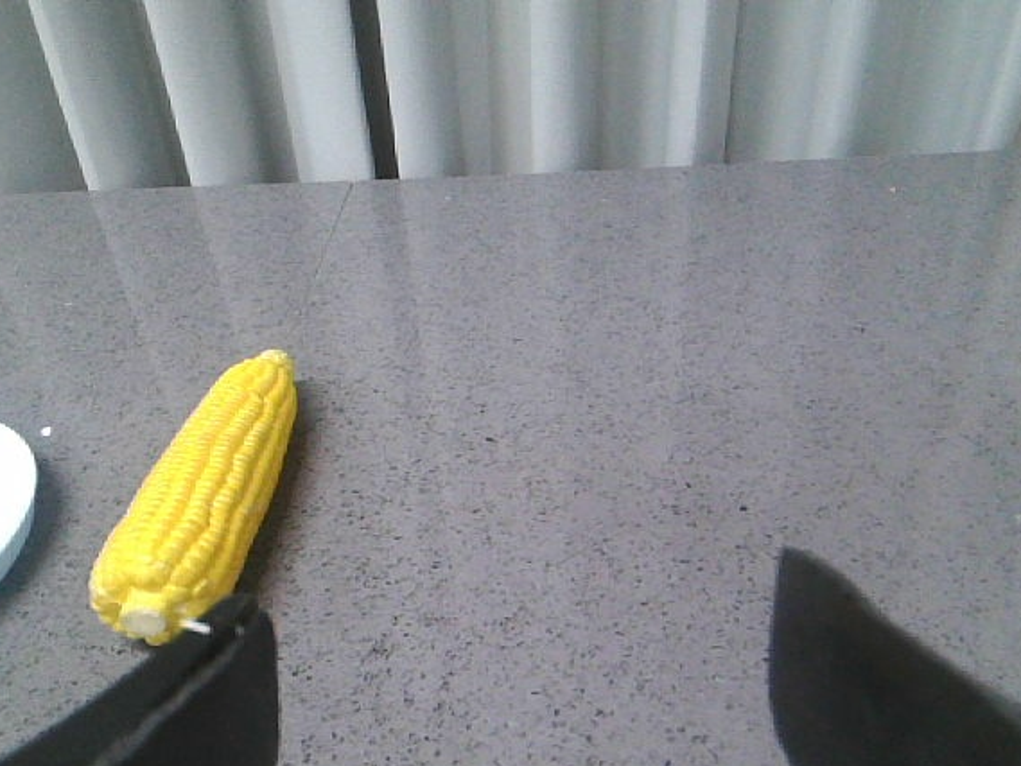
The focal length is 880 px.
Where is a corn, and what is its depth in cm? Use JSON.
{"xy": [171, 557], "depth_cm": 31.8}
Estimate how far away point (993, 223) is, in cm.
61.2
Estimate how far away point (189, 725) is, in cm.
8.9
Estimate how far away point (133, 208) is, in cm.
70.1
